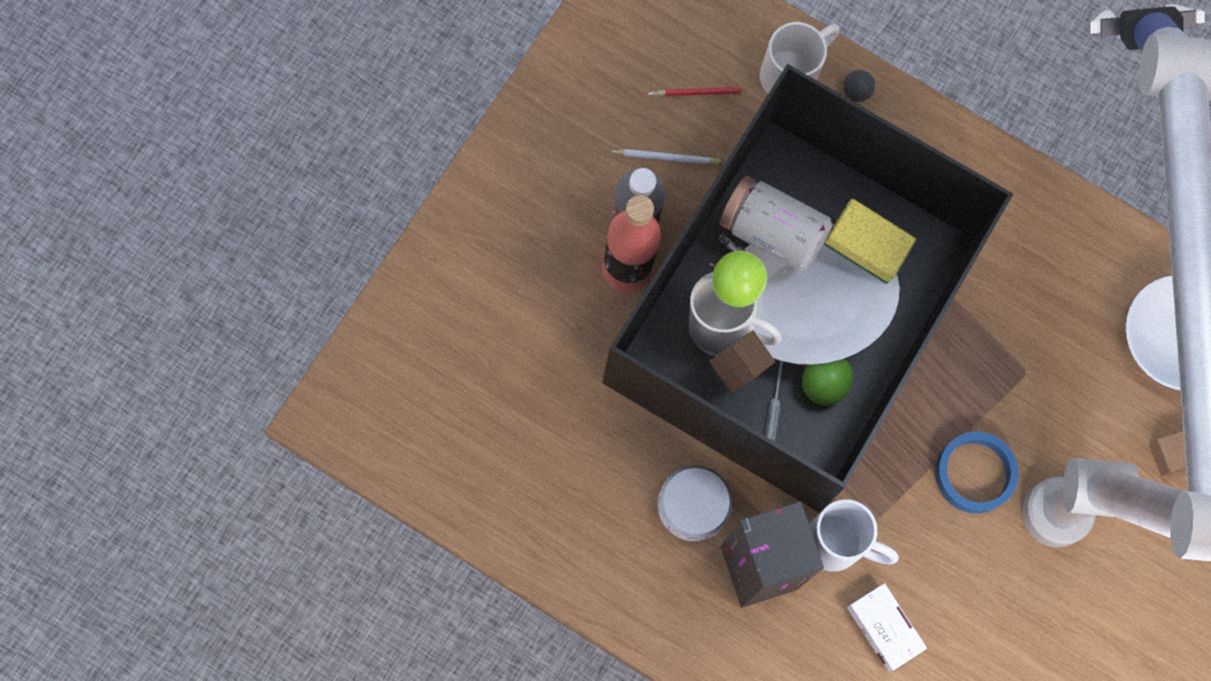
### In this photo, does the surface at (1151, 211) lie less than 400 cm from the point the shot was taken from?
Yep.

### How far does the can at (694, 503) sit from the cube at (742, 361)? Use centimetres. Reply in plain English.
Measured in 3D, the distance from the cube at (742, 361) to the can at (694, 503) is 18 cm.

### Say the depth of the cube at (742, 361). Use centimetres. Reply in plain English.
The photo places the cube at (742, 361) at a depth of 214 cm.

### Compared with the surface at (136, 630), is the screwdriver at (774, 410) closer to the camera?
Yep.

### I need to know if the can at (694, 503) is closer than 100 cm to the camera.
Nope.

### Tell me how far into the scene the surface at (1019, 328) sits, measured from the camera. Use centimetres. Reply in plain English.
The estimated depth of the surface at (1019, 328) from the camera is 231 cm.

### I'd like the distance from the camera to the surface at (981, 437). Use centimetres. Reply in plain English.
From where the picture was taken, the surface at (981, 437) is about 225 cm away.

